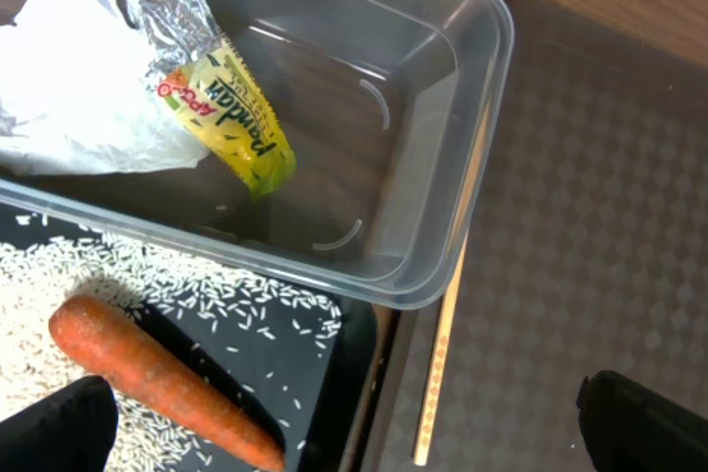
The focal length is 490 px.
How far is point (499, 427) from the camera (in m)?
0.291
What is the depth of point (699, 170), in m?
0.332
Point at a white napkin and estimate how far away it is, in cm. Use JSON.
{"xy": [34, 81], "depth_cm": 23.2}
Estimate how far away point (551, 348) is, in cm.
30.1
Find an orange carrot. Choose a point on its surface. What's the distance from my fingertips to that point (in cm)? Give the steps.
Where the fingertips would meet: pixel (344, 400), depth ~ 9.5 cm
Orange carrot: pixel (119, 352), depth ~ 22.2 cm
Forward = object depth - fingertip depth = 22.2 - 9.5 = 12.7 cm
Right of the fingertips ~ -10.3 cm
Down from the fingertips ~ 2.4 cm
Total distance = sqrt(forward**2 + right**2 + down**2) = sqrt(12.7**2 + (-10.3)**2 + 2.4**2) = 16.5 cm
